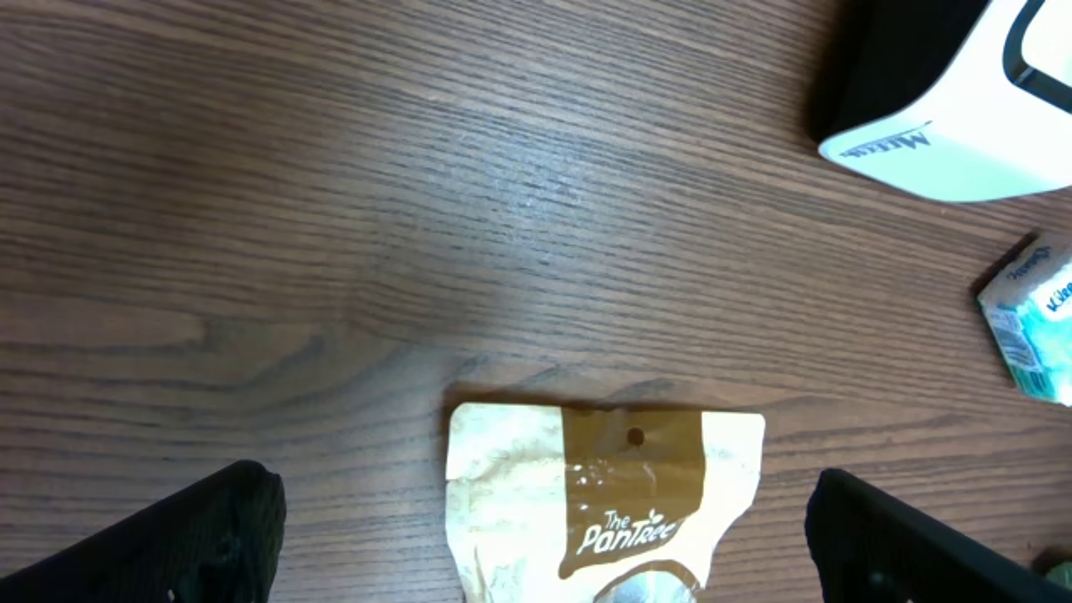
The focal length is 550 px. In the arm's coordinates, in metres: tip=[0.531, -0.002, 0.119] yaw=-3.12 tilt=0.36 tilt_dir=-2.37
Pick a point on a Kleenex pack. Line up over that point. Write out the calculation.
Kleenex pack: pixel (1025, 300)
Where the gripper would land: (450, 324)
Error right in the picture ≈ 0.266 m
Error up in the picture ≈ 0.004 m
Picture right, in the arm's axes = (cos(yaw), sin(yaw)) = (cos(-3.12), sin(-3.12)) = (-1.000, -0.022)
Picture up, in the arm's axes = (-sin(yaw), cos(yaw)) = (0.022, -1.000)
Move = error right × picture right + error up × picture up = 0.266 × (-1.000, -0.022) + 0.004 × (0.022, -1.000) = (-0.266, -0.010) m
New position = tip + move = (0.531, -0.002) + (-0.266, -0.010) = (0.265, -0.012) m
Length of the move = √((-0.266)² + (-0.010)²) = 0.266 m
Lined up to begin with (within 0.02 m)? 0.266 ≥ 0.02, so no
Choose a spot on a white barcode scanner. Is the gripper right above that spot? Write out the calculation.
White barcode scanner: pixel (950, 118)
Where the gripper would land: (450, 324)
Error right in the picture ≈ 0.157 m
Error up in the picture ≈ 0.077 m
Picture right, in the arm's axes = (cos(yaw), sin(yaw)) = (cos(-3.12), sin(-3.12)) = (-1.000, -0.022)
Picture up, in the arm's axes = (-sin(yaw), cos(yaw)) = (0.022, -1.000)
Move = error right × picture right + error up × picture up = 0.157 × (-1.000, -0.022) + 0.077 × (0.022, -1.000) = (-0.155, -0.080) m
New position = tip + move = (0.531, -0.002) + (-0.155, -0.080) = (0.376, -0.082) m
Length of the move = √((-0.155)² + (-0.080)²) = 0.174 m
Lined up (within 0.02 m)? 0.174 ≥ 0.02, so no
